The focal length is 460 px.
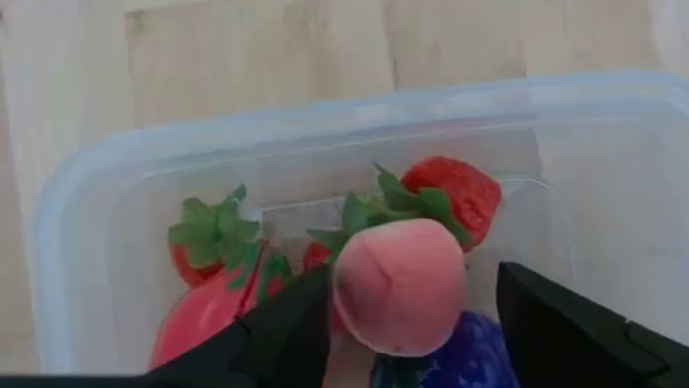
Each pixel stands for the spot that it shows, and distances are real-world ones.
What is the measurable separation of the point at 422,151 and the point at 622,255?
80 mm

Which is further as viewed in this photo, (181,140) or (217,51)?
(217,51)

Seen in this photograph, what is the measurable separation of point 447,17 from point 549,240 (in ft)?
0.288

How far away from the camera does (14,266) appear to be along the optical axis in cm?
16.9

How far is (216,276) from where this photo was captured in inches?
5.12

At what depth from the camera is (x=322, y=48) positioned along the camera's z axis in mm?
165

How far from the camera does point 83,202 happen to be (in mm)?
169

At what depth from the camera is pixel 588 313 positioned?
0.074 m

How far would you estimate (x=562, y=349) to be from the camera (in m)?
0.073

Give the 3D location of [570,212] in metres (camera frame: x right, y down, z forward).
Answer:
(0.080, 0.006, 0.156)

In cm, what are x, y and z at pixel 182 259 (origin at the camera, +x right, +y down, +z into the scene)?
(-5.1, 2.1, 14.6)

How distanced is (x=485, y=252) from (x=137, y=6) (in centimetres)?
15.5

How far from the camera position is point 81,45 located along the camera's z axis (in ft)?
0.563

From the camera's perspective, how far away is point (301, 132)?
0.110 meters

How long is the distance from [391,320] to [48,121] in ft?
0.482

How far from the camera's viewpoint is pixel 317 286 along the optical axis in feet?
0.298

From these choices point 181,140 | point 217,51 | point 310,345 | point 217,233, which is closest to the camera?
point 310,345

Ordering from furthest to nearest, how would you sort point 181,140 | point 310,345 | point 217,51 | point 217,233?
point 217,51, point 217,233, point 181,140, point 310,345

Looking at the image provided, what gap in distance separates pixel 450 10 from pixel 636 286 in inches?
4.68

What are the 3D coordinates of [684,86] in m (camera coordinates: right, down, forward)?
(0.122, -0.039, 0.156)

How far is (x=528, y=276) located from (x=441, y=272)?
0.068ft

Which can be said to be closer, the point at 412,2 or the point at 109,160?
the point at 109,160

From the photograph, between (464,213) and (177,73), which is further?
(177,73)
